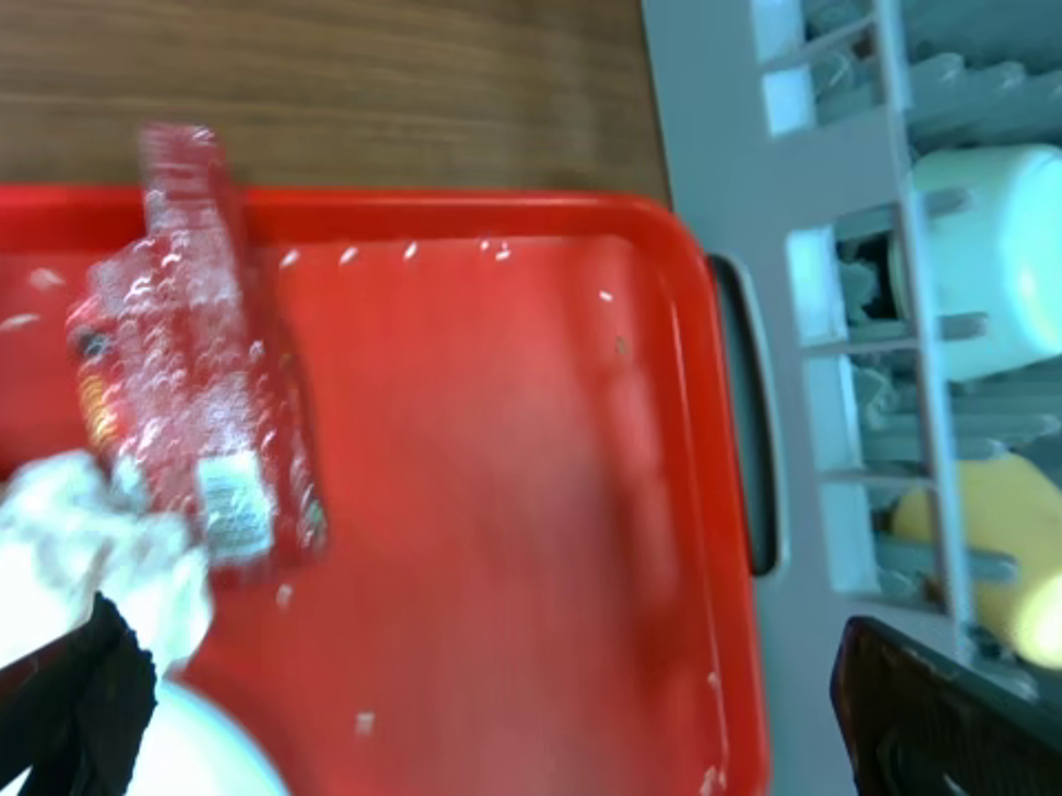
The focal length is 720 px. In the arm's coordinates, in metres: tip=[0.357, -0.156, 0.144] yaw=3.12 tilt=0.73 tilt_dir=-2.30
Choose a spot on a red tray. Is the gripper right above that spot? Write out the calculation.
Red tray: pixel (503, 653)
Going straight down, the gripper lands at: (260, 542)
Gap right in the image ≈ 0.096 m
Gap up in the image ≈ -0.048 m
Image right, in the arm's axes = (cos(yaw), sin(yaw)) = (cos(3.12), sin(3.12)) = (-1.000, 0.022)
Image up, in the arm's axes = (-sin(yaw), cos(yaw)) = (-0.022, -1.000)
Move = gap right * image right + gap up * image up = 0.096 * (-1.000, 0.022) + (-0.048) * (-0.022, -1.000) = (-0.095, 0.050) m
Goal = tip + move = (0.357, -0.156) + (-0.095, 0.050) = (0.262, -0.106) m
Distance to move = sqrt((-0.095)^2 + 0.050^2) = 0.107 m
Lined up (within 0.02 m)? 0.107 >= 0.02, so no
